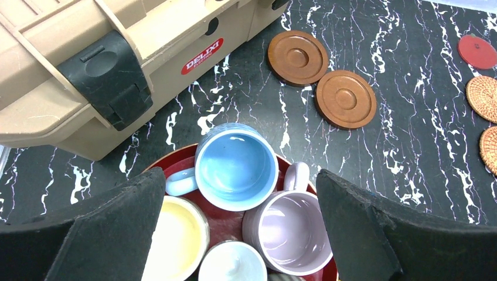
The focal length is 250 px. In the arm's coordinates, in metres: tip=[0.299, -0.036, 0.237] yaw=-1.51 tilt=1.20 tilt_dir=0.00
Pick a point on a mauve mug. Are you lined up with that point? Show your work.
Mauve mug: at (283, 229)
Where the gripper would land, going straight down: (221, 198)
Gap right in the image ≈ 0.089 m
Gap up in the image ≈ -0.034 m
Image right, in the arm's axes = (cos(yaw), sin(yaw)) = (cos(-1.51), sin(-1.51)) = (0.061, -0.998)
Image up, in the arm's axes = (-sin(yaw), cos(yaw)) = (0.998, 0.061)
Move = gap right × image right + gap up × image up = 0.089 × (0.061, -0.998) + (-0.034) × (0.998, 0.061) = (-0.029, -0.091) m
Goal = tip + move = (0.299, -0.036) + (-0.029, -0.091) = (0.270, -0.127) m
Length of the move = √((-0.029)² + (-0.091)²) = 0.096 m
Lined up (within 0.02 m)? 0.096 ≥ 0.02, so no
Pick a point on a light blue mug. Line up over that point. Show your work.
Light blue mug: at (233, 174)
Where the gripper would land, going straight down: (221, 198)
Gap right in the image ≈ 0.019 m
Gap up in the image ≈ 0.037 m
Image right, in the arm's axes = (cos(yaw), sin(yaw)) = (cos(-1.51), sin(-1.51)) = (0.061, -0.998)
Image up, in the arm's axes = (-sin(yaw), cos(yaw)) = (0.998, 0.061)
Move = gap right × image right + gap up × image up = 0.019 × (0.061, -0.998) + 0.037 × (0.998, 0.061) = (0.038, -0.017) m
Goal = tip + move = (0.299, -0.036) + (0.038, -0.017) = (0.337, -0.053) m
Length of the move = √(0.038² + (-0.017)²) = 0.042 m
Already lined up (within 0.02 m)? 0.042 ≥ 0.02, so no
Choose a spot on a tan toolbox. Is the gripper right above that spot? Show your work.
Tan toolbox: at (102, 58)
Where the gripper would land, going straight down: (221, 198)
Gap right in the image ≈ -0.097 m
Gap up in the image ≈ 0.086 m
Image right, in the arm's axes = (cos(yaw), sin(yaw)) = (cos(-1.51), sin(-1.51)) = (0.061, -0.998)
Image up, in the arm's axes = (-sin(yaw), cos(yaw)) = (0.998, 0.061)
Move = gap right × image right + gap up × image up = -0.097 × (0.061, -0.998) + 0.086 × (0.998, 0.061) = (0.080, 0.102) m
Goal = tip + move = (0.299, -0.036) + (0.080, 0.102) = (0.379, 0.066) m
Length of the move = √(0.080² + 0.102²) = 0.130 m
Lined up (within 0.02 m)? 0.130 ≥ 0.02, so no
